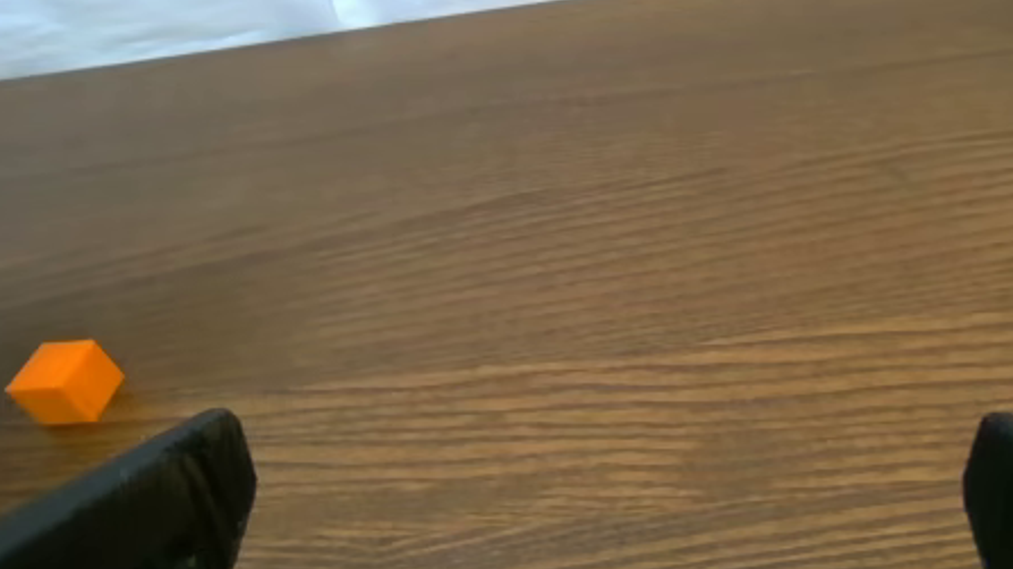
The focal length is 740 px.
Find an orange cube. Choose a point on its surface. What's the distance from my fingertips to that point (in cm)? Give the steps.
Where the fingertips would meet: pixel (608, 449), depth ≈ 9.9 cm
Orange cube: pixel (62, 386), depth ≈ 31.5 cm
Ahead = object depth - fingertip depth = 31.5 - 9.9 = 21.6 cm
Right of the fingertips ≈ -23.3 cm
Down from the fingertips ≈ 4.0 cm
Straight-line distance = √(ahead² + right² + down²) = √(21.6² + (-23.3)² + 4.0²) = 32.0 cm
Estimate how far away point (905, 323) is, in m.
0.312
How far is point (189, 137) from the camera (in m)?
0.525
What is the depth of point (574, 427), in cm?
29.4
